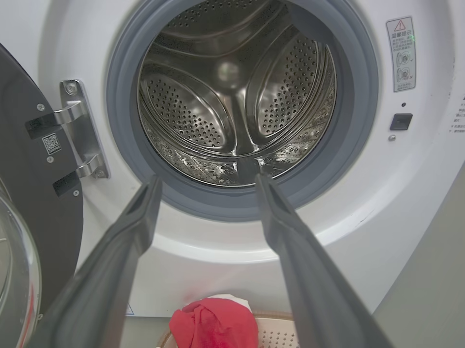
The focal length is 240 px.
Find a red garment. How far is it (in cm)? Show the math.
Position in the image: (213, 324)
Edge pixels: (169, 322), (256, 322)
Size in pixels = 256 − 169 = 87 px
Physical size ≈ 15.0 cm
Distance from the camera = focal length × physical size / size in pixels = 240 × 15.0 / 87 = 41.4 cm
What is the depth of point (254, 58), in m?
0.619
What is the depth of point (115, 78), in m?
0.285
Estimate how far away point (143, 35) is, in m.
0.259
